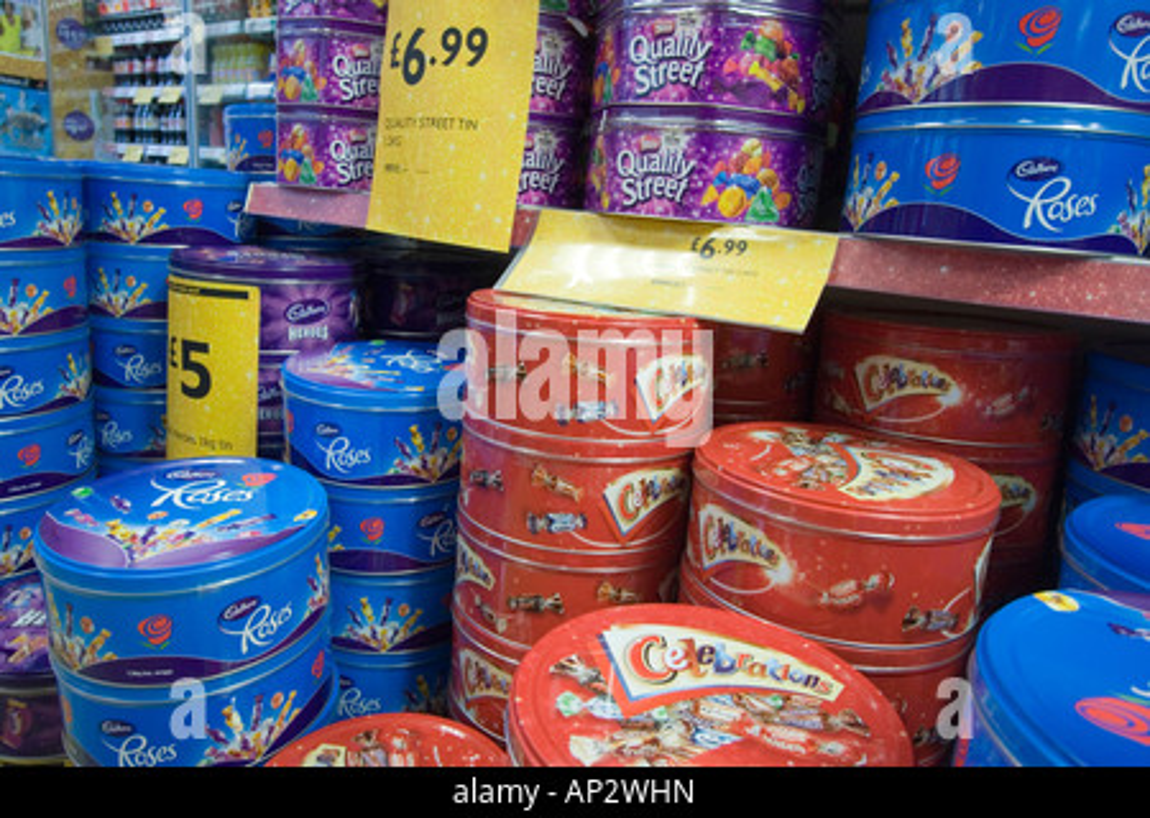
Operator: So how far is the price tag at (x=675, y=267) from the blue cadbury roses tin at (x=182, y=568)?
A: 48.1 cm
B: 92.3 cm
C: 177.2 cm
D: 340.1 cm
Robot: A
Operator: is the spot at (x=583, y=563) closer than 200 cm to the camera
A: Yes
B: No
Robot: A
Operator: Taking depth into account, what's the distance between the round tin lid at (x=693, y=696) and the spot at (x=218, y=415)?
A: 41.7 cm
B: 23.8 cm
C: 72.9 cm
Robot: C
